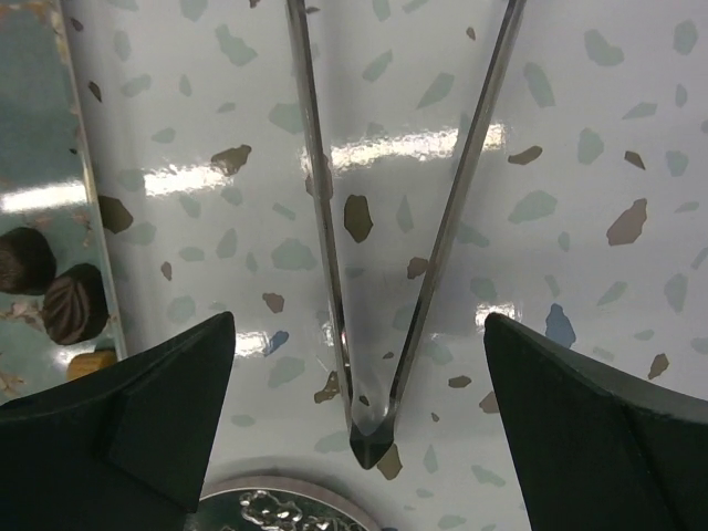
Would a small leftward step of the gripper, as seen by the wrist camera, shrink its side-to-side gap to the embossed tin lid? -> yes
Would nudging the embossed tin lid a little to the left in the camera's view make the gap between the embossed tin lid and the gripper larger or smaller? -> larger
